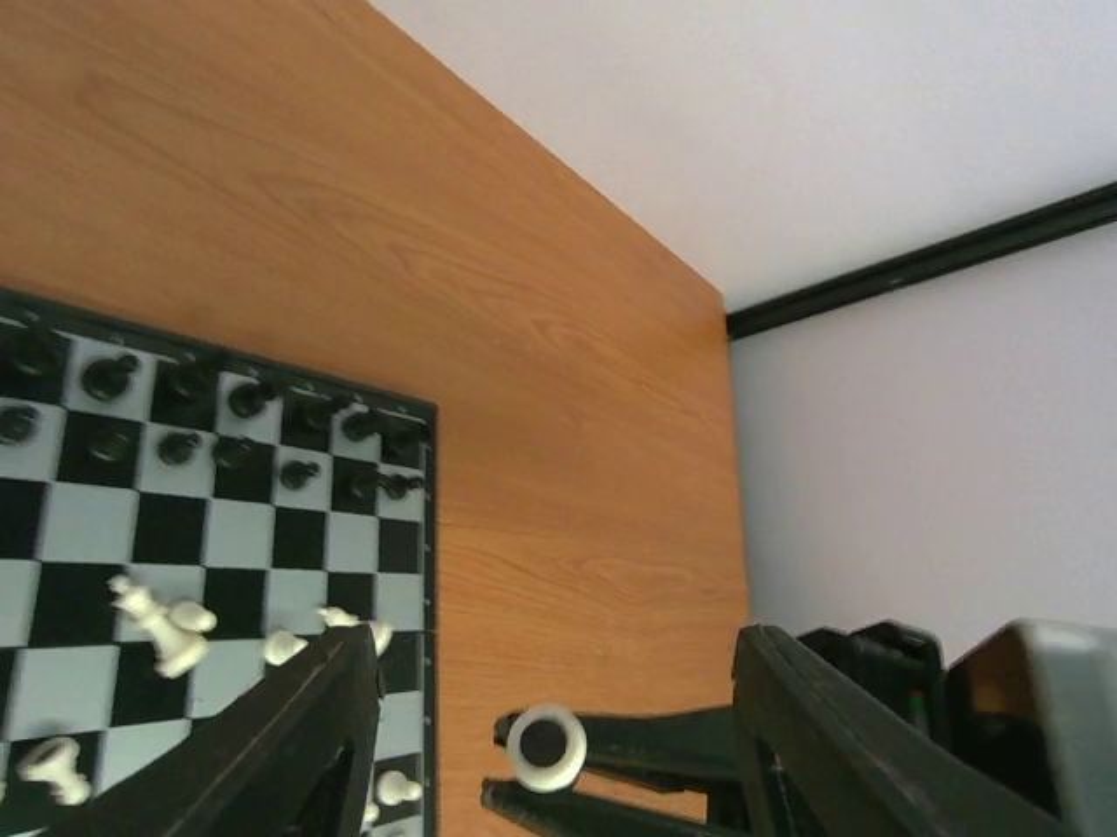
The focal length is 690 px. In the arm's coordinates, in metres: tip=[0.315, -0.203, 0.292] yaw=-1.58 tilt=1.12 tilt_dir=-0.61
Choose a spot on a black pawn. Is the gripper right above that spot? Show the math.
Black pawn: at (107, 379)
Going straight down, the gripper lands at: (28, 691)
Offset right in the image ≈ -0.006 m, after correcting for the viewing angle (in raw pixels, the point is right of the landing spot)
Offset up in the image ≈ 0.123 m
Image right, in the arm's axes = (cos(yaw), sin(yaw)) = (cos(-1.58), sin(-1.58)) = (-0.009, -1.000)
Image up, in the arm's axes = (-sin(yaw), cos(yaw)) = (1.000, -0.009)
Move = offset right · image right + offset up · image up = -0.006 · (-0.009, -1.000) + 0.123 · (1.000, -0.009) = (0.123, 0.005) m
Goal = tip + move = (0.315, -0.203) + (0.123, 0.005) = (0.438, -0.198) m
Distance to move = √(0.123² + 0.005²) = 0.123 m
Lined up (within 0.02 m)? 0.123 ≥ 0.02, so no
